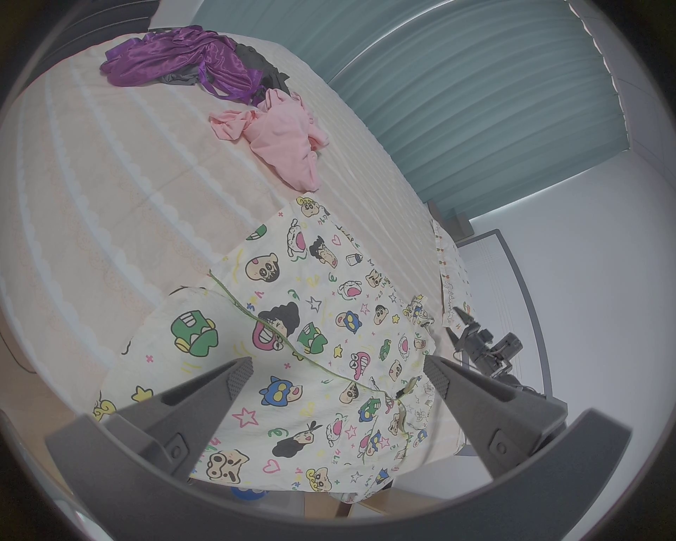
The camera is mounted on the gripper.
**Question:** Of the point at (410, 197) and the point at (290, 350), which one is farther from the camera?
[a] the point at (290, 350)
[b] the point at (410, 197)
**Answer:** b

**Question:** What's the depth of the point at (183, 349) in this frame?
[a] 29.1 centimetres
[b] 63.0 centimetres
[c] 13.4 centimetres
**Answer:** c

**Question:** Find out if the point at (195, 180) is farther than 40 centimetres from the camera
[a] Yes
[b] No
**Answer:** b

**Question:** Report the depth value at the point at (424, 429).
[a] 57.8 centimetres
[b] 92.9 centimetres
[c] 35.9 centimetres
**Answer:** c

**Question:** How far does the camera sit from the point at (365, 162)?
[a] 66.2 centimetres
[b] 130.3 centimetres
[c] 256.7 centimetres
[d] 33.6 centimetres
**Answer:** a

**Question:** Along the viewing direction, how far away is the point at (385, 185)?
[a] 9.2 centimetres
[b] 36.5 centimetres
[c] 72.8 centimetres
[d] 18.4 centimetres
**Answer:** c

